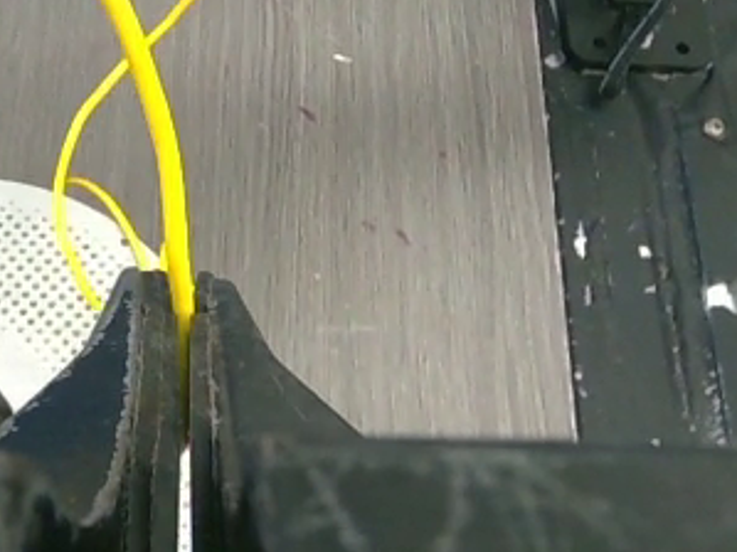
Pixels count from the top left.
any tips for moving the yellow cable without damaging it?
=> move it slowly with a gentle grip, and avoid tugging or bending it sharply.
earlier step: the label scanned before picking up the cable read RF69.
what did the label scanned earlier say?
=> the label scanned earlier said RF69.
What's the distance to the spot at pixel <617, 6> from the camera position?
=> 48.5 cm
How far would I have to move to get from the grey table at pixel <398, 25> to the spot at pixel <545, 57> in a straight line?
=> 7.3 cm
Please report the distance between the lens and the grey table at pixel <398, 25>.
=> 47.5 cm
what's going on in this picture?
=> a black gripper is closed around a yellow cable over a grey wood-grain surface, with a white dotted object on the left and a scuffed black surface on the right.
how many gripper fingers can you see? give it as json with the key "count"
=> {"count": 2}
